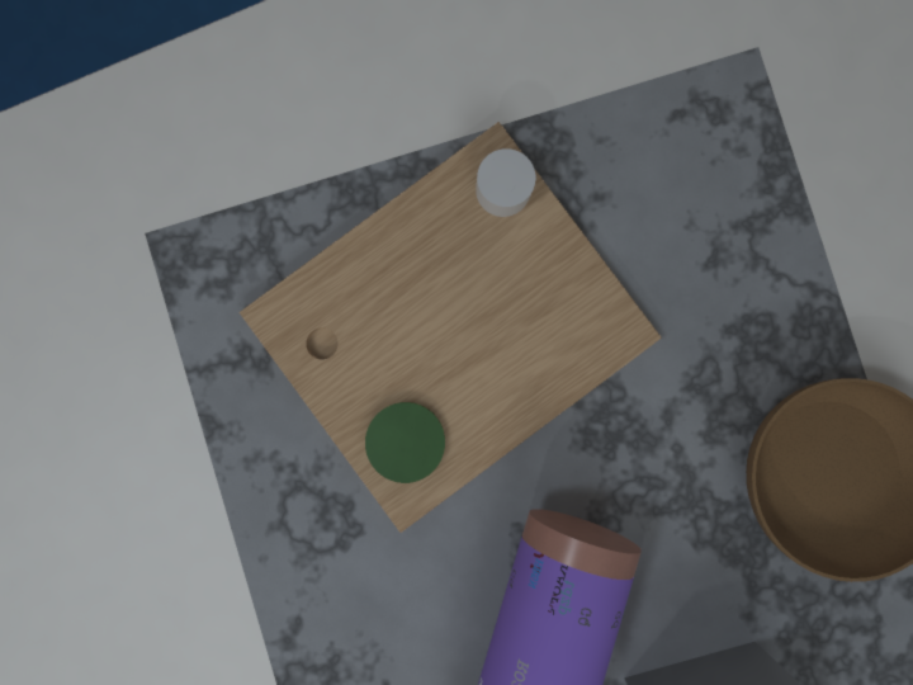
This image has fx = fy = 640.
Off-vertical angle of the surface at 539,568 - 44 deg
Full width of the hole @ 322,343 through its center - 0.8 inches
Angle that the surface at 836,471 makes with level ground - 0 deg
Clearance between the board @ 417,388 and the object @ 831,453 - 3.1 inches
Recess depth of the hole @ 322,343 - 0.3 inches
